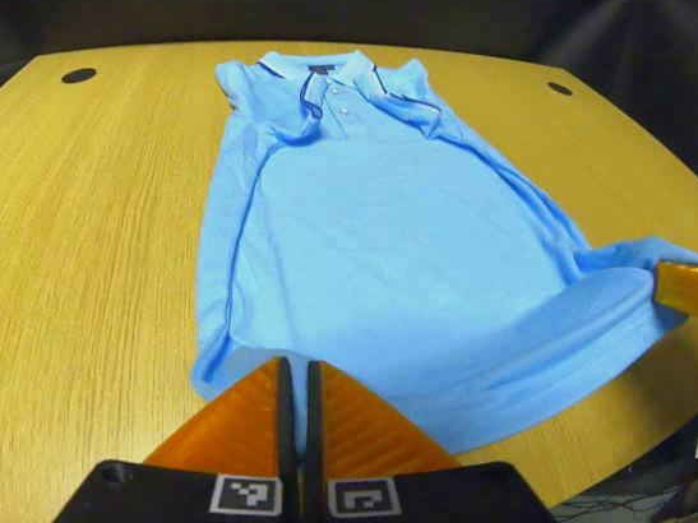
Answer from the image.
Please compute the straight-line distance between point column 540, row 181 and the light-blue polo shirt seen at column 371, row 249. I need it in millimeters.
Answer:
224 millimeters
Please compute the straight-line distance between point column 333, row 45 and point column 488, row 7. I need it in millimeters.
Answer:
310 millimeters
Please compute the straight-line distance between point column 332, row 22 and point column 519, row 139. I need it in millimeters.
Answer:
377 millimeters
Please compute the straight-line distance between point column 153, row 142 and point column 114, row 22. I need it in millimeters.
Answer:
357 millimeters
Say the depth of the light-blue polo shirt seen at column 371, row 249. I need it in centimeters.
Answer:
29.0 centimeters
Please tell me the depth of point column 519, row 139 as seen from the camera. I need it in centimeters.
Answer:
44.3 centimeters
